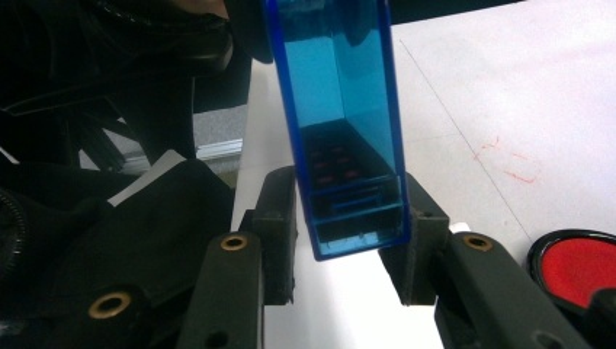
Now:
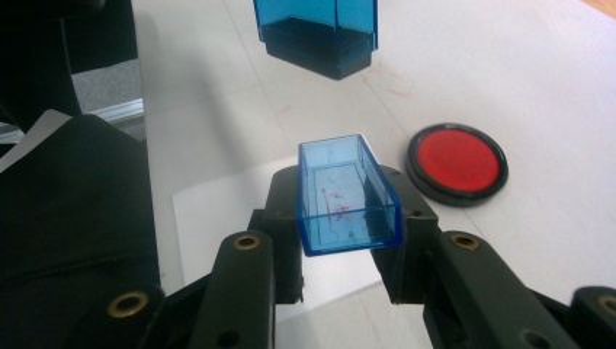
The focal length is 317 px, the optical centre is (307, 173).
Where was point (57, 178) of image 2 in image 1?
[157, 216]
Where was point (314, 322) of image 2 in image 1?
out of view
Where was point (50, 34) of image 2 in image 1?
[183, 88]
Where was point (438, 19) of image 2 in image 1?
[582, 90]
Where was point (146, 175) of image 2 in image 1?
[230, 225]
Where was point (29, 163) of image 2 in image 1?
[141, 198]
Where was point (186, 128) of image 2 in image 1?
hidden
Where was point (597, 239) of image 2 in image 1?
out of view
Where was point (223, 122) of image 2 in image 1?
hidden
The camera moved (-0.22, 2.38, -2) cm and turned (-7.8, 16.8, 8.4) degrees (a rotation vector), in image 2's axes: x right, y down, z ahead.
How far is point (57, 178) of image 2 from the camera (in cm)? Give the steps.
Match in image 1: (157, 216)
Lens distortion: small
Without the rotation = (157, 216) rotated by (7.8, -16.8, -8.4) degrees = (32, 210)
Shift in y = 210 - 178 = 32 px
Pixels from centre = 210 - 173 = 37 px
Depth = (focal length * move down - pixels from centre * move ahead) / shift = (317 * 2.38 - 37 * (-2)) / 32 = (754.46 - (-74)) / 32 = 828.46 / 32 = 25.9 cm
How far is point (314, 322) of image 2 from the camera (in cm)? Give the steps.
Match in image 1: out of view, so can't triangulate
Depth by eye: about 17.6 cm
